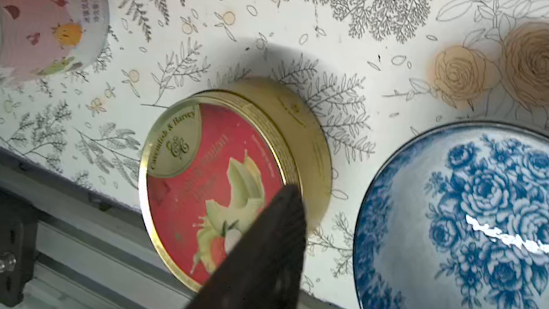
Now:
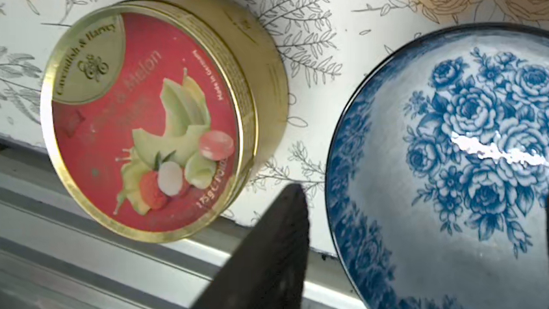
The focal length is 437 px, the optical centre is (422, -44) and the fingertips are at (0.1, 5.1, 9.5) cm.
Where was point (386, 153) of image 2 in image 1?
[410, 229]
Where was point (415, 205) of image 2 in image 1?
[438, 279]
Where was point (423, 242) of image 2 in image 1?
out of view
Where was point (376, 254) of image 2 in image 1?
out of view
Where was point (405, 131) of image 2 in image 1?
[427, 208]
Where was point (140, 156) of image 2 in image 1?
[211, 223]
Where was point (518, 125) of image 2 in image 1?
[530, 206]
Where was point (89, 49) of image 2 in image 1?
[175, 131]
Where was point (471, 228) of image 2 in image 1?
[490, 304]
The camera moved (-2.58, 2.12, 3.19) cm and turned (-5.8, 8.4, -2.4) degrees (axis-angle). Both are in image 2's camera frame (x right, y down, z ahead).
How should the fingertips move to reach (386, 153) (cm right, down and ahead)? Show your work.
Same point in image 1: (410, 229)
Lens distortion: small
With the camera's turn undone = (410, 229) rotated by (5.8, -8.4, 2.4) degrees = (337, 173)
Shift in x = 337 - 386 = -49 px
Pixels from centre = 337 - 422 = -85 px
Depth = (focal length · move right - pixels from centre · move ahead) / shift = (437 · (-2.58) - (-85) · 3.19) / (-49) = (-1127.46 - (-271.15)) / (-49) = -856.31 / (-49) = 17.5 cm
Right of the camera ≈ -1.5 cm
Down from the camera ≈ 7.4 cm
From the fingertips = (right, down, depth) - fingertips = (-1.5, 7.4, 17.5) - (0.1, 5.1, 9.5) = (-1.6, 2.3, 8.0) cm
Between the fingers? no
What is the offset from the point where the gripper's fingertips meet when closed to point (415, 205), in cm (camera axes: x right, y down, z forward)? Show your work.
Same point in image 1: (438, 279)
Lens distortion: small
With the camera's turn undone = (438, 279) rotated by (5.8, -8.4, 2.4) degrees = (363, 216)
Shift in x = 363 - 415 = -52 px
Pixels from centre = 363 - 422 = -59 px
Depth = (focal length · move right - pixels from centre · move ahead) / shift = (437 · (-2.58) - (-59) · 3.19) / (-52) = (-1127.46 - (-188.21)) / (-52) = -939.25 / (-52) = 18.1 cm
Right of the camera ≈ -0.3 cm
Down from the camera ≈ 9.6 cm
From the fingertips = (right, down, depth) - fingertips = (-0.3, 9.6, 18.1) - (0.1, 5.1, 9.5) = (-0.4, 4.5, 8.6) cm
Between the fingers? no
